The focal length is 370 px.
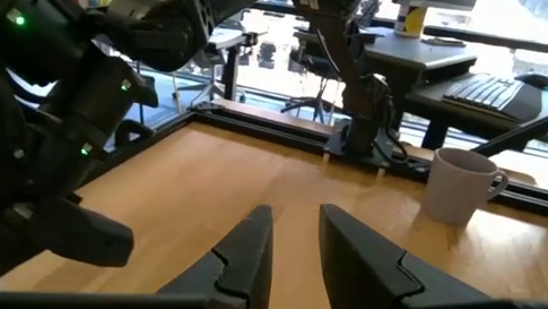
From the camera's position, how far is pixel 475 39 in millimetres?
3149

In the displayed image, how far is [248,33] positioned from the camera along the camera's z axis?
93.59 inches

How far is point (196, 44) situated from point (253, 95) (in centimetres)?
334.7

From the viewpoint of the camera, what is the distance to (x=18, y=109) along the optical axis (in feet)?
0.728

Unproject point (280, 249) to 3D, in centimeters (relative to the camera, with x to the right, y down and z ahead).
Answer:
(0.8, 12.4, 48.0)

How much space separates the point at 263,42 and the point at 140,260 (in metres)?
3.284

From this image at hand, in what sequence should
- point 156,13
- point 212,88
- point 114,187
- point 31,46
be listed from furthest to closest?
point 212,88, point 114,187, point 156,13, point 31,46

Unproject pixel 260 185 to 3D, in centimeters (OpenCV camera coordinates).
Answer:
(-2.4, 5.2, 61.8)

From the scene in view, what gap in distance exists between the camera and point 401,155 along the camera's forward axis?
2.423 ft

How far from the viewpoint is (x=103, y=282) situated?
387 mm

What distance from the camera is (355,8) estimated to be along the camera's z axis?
47.5cm

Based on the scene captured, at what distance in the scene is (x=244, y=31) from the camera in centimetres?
241.7

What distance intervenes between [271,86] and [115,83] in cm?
339.5

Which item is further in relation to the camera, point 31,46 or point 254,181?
point 254,181

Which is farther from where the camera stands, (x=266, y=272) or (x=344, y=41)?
(x=344, y=41)

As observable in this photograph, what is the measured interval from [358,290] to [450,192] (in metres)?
0.556

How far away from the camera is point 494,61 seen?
3.162 metres

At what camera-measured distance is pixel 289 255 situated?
0.473m

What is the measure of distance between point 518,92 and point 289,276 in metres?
1.001

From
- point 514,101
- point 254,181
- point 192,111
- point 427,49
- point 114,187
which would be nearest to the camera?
point 114,187

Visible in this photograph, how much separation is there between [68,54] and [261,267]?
9.63 inches

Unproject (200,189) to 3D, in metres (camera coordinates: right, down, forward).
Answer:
(-0.118, 0.056, 0.581)

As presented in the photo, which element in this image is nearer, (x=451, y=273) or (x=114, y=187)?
(x=451, y=273)
